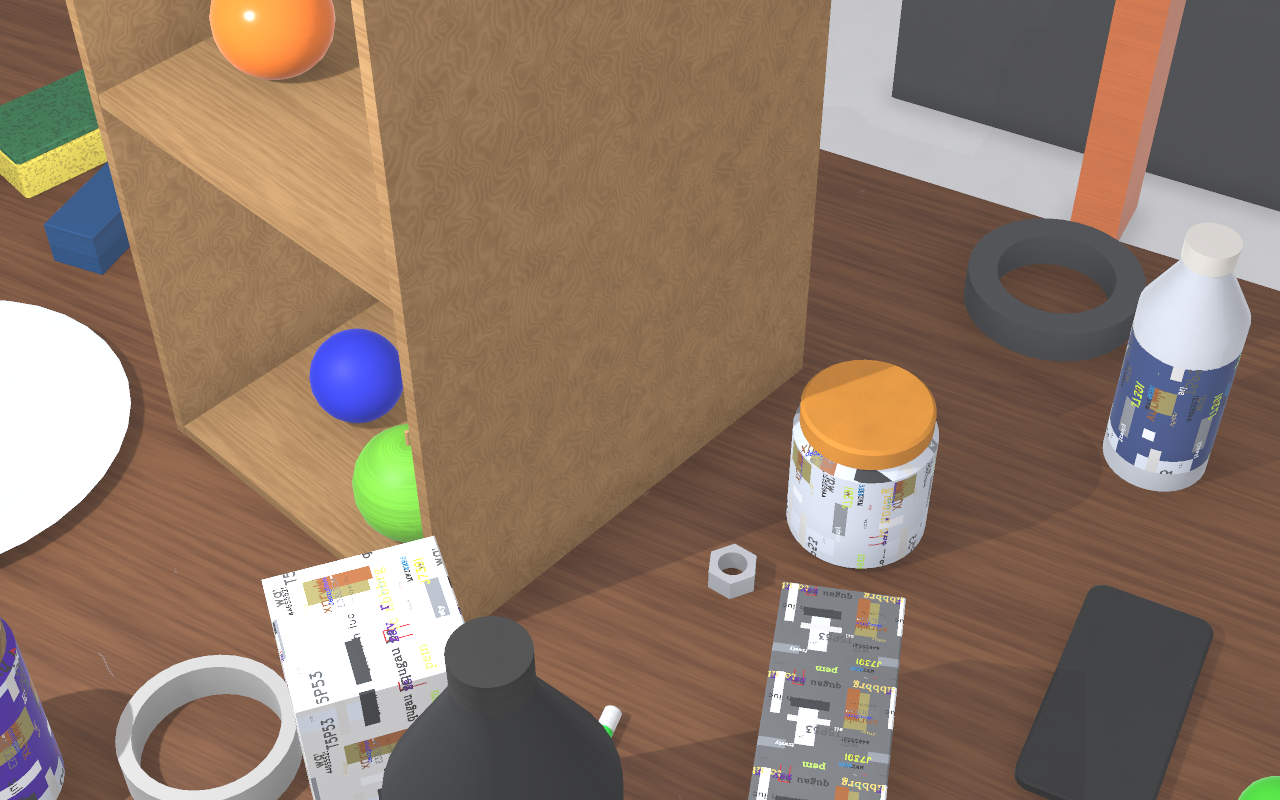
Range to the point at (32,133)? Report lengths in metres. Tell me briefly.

Somewhere near 1.276 m.

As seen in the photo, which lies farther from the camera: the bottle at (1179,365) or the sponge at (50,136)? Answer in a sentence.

The sponge is deeper.

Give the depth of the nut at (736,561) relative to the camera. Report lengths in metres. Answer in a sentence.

It's about 1.037 m away.

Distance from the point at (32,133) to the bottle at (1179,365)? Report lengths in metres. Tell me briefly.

Straight line: 0.784 m.

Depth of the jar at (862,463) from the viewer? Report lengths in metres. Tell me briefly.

Estimated at 0.978 m.

